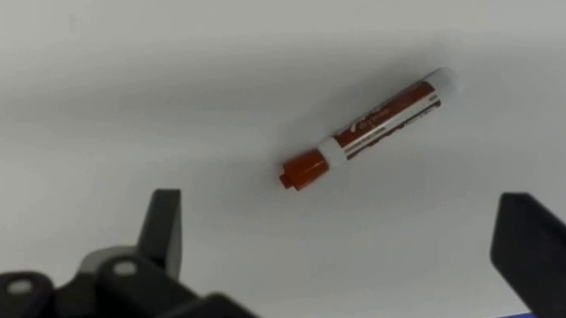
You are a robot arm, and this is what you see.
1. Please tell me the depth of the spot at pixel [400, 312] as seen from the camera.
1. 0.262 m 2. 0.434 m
2
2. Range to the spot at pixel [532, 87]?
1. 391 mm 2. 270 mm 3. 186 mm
1
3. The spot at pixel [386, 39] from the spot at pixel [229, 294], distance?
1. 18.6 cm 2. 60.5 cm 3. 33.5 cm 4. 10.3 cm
1
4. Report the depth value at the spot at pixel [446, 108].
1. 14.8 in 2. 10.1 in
1
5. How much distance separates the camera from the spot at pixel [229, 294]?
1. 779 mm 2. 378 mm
2
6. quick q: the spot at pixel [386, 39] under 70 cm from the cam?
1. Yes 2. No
1
